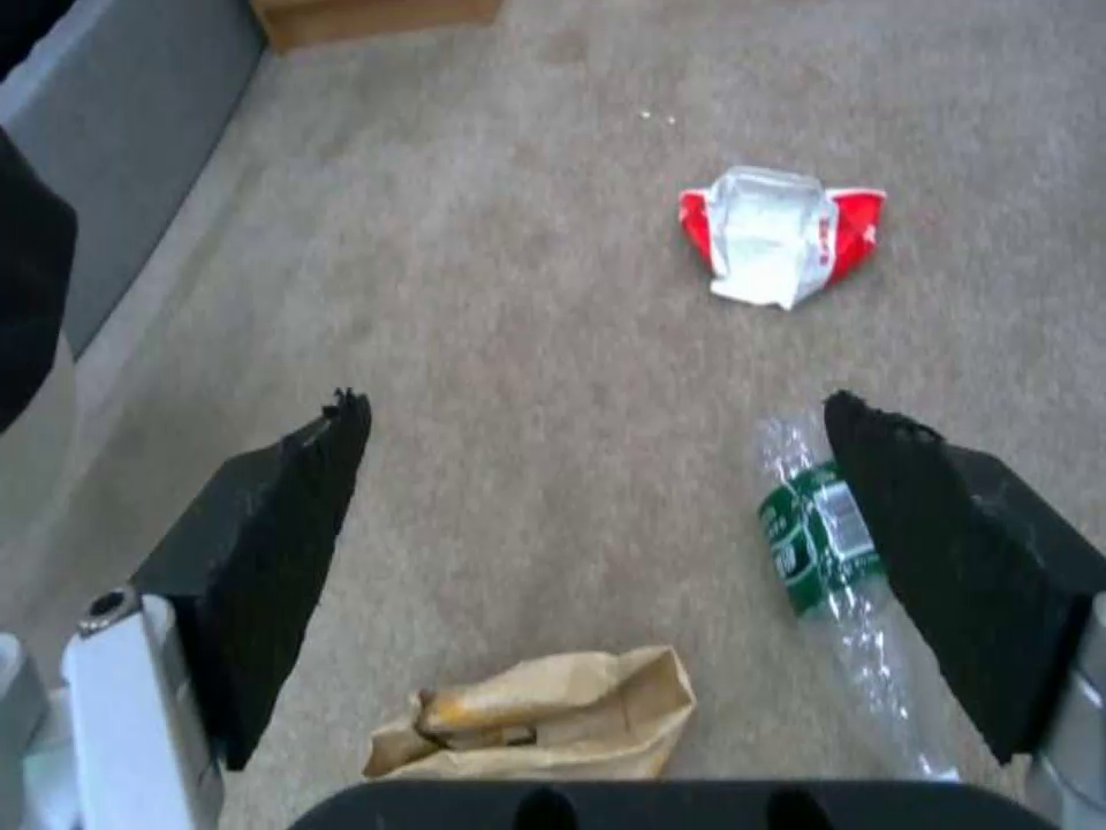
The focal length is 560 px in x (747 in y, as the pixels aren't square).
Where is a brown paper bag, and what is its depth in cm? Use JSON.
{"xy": [566, 716], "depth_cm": 32.3}
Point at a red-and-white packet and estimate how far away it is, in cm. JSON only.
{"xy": [781, 238], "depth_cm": 43.6}
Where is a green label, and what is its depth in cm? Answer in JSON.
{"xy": [816, 532], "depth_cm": 30.5}
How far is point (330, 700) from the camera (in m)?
0.411
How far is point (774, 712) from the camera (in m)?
0.330
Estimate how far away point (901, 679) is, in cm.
29.7
